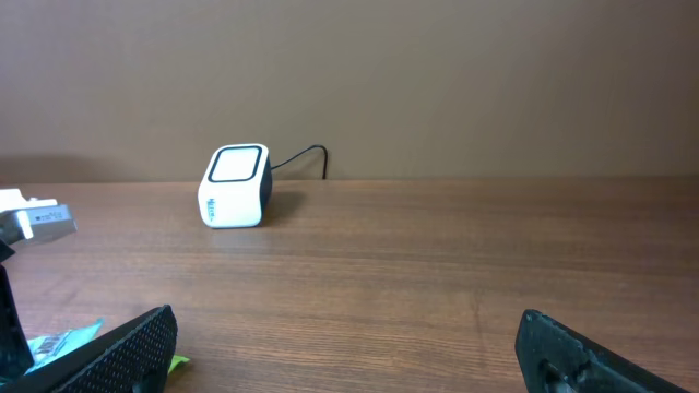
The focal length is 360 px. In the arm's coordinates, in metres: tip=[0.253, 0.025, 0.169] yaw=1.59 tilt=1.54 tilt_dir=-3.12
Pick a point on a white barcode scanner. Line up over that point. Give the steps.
White barcode scanner: pixel (236, 181)
Going straight down, the gripper lands: below the image
Offset right in the image ≈ -0.163 m
Offset up in the image ≈ 0.382 m
Image right, in the arm's axes = (cos(yaw), sin(yaw)) = (cos(1.59), sin(1.59)) = (-0.019, 1.000)
Image up, in the arm's axes = (-sin(yaw), cos(yaw)) = (-1.000, -0.019)
Move = offset right · image right + offset up · image up = -0.163 · (-0.019, 1.000) + 0.382 · (-1.000, -0.019) = (-0.379, -0.170) m
Goal = tip + move = (0.253, 0.025) + (-0.379, -0.170) = (-0.126, -0.145) m
Distance to move = √((-0.379)² + (-0.170)²) = 0.415 m
Lined up before the move (within 0.02 m)? 0.415 ≥ 0.02, so no
